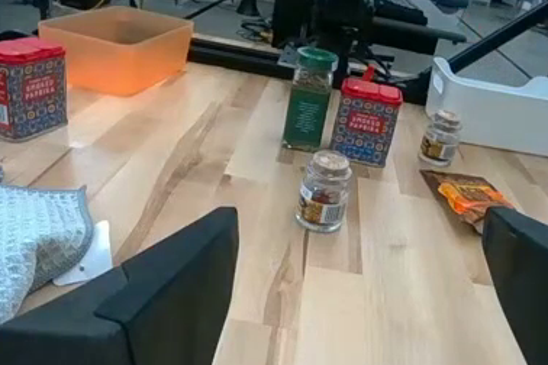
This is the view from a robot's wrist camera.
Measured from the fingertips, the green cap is 39.3 centimeters away.
